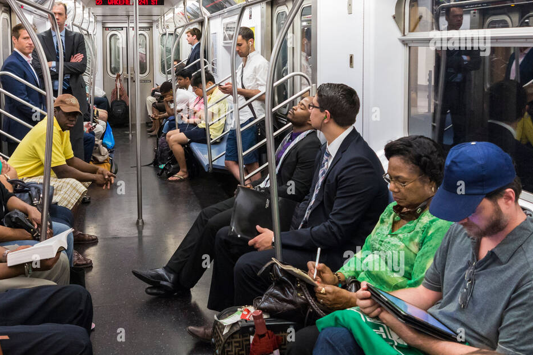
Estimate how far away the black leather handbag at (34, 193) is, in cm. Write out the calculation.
Edge pixels: (8, 181), (53, 188)
Real size ≈ 31.3 cm
Size in pixels = sqrt((53 - 8)^2 + (188 - 181)^2) = 46 px
Focal length ≈ 600 px
Distance = focal length * real size / size in pixels = 600 * 31.3 / 46 = 408.3 cm
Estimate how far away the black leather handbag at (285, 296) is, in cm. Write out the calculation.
Edge pixels: (259, 271), (326, 314)
Real size ≈ 32.9 cm
Size in pixels = sqrt((326 - 259)^2 + (314 - 271)^2) = 80 px
Distance = focal length * real size / size in pixels = 600 * 32.9 / 80 = 246.8 cm
